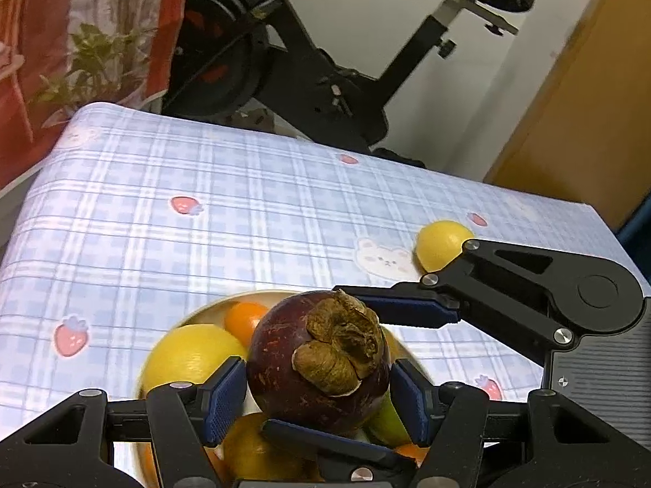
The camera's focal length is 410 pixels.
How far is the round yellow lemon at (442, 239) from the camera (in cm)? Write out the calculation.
Physical size ≈ 4.9 cm
Opposite edges: (418, 260), (461, 224)
Apparent size = √((461 − 418)² + (260 − 224)²) = 56 px
Depth = focal length × physical size ÷ apparent size = 410 × 4.9 ÷ 56 = 35.9 cm
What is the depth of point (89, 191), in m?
0.305
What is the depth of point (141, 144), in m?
0.370
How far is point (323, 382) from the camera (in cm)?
11.0
